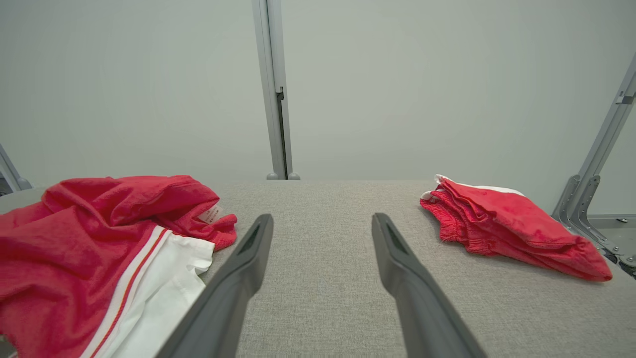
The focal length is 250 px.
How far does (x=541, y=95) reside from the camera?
67.7 cm

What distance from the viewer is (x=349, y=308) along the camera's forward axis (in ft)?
0.70

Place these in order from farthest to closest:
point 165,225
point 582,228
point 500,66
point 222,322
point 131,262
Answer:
1. point 582,228
2. point 500,66
3. point 165,225
4. point 131,262
5. point 222,322

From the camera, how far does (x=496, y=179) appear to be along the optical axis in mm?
799

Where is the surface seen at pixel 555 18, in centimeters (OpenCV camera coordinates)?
(61.5, -41.2, 59.4)

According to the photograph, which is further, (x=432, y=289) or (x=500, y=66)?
(x=500, y=66)

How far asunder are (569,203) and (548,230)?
0.84 metres

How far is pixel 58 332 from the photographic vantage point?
17.0 centimetres

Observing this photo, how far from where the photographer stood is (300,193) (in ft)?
1.35

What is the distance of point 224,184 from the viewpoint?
45.3cm

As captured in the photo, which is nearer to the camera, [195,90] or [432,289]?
[432,289]

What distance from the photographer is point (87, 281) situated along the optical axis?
19.7 centimetres

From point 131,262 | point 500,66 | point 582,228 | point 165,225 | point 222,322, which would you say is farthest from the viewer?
point 582,228

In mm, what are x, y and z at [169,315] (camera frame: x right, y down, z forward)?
(-123, 115, 203)

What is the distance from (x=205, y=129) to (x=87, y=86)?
0.37 metres

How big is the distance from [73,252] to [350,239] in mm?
262

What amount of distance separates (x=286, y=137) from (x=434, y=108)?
44.1 centimetres

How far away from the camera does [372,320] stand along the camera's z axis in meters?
0.20

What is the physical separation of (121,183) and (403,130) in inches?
27.13

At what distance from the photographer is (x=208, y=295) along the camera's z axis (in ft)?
0.22

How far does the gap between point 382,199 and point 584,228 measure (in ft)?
3.05

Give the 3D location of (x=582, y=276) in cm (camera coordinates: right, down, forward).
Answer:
(27.4, 10.1, 24.0)
